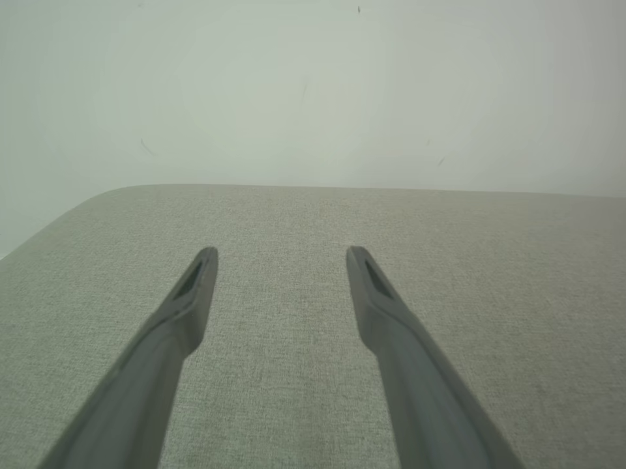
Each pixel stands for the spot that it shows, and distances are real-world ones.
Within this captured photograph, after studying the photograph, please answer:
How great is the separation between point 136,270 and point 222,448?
189mm

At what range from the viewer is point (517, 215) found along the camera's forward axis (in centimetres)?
42.1

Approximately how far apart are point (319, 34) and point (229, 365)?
0.555 m

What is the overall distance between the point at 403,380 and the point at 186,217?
36.7 centimetres

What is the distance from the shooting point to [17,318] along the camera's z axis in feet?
0.773

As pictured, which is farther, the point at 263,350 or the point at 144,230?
the point at 144,230

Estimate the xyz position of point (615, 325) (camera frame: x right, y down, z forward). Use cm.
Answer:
(23.8, 7.2, 26.1)

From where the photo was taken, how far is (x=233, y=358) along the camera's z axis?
21.6 cm

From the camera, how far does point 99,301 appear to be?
9.98 inches

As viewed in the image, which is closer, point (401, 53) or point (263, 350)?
point (263, 350)

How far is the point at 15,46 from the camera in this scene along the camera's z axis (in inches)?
20.74

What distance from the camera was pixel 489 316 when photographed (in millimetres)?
261

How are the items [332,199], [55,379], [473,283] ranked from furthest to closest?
1. [332,199]
2. [473,283]
3. [55,379]

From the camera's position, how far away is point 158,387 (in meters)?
0.062

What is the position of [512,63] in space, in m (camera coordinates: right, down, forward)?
(0.343, -0.296, 0.583)

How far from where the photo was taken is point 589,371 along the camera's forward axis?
0.226 m

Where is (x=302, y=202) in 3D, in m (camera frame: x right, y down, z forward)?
(-0.016, -0.044, 0.433)

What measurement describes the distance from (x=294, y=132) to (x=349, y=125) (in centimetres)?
10.5

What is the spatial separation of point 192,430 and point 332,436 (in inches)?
3.33

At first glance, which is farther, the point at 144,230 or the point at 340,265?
the point at 144,230

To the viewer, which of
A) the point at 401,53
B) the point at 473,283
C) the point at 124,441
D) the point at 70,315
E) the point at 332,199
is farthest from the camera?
the point at 401,53

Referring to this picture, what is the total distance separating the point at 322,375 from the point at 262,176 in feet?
1.686

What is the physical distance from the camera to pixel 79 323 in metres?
0.233
